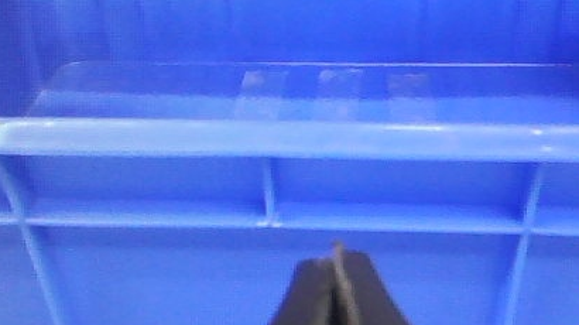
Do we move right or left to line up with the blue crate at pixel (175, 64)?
Left
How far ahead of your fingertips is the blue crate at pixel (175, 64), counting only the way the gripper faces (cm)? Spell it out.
Forty centimetres
